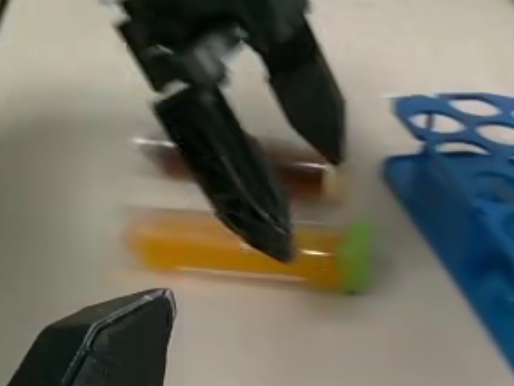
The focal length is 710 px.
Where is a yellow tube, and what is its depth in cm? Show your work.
Position in the image: (169, 241)
Opposite edges: (126, 240), (369, 258)
Size in pixels = √((369 − 126)² + (258 − 240)²) = 244 px
Real size ≈ 10.5 cm
Depth = focal length × real size ÷ size in pixels = 710 × 10.5 ÷ 244 = 30.6 cm
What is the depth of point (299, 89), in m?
0.309
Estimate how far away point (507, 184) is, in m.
0.327
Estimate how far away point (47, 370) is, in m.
0.073
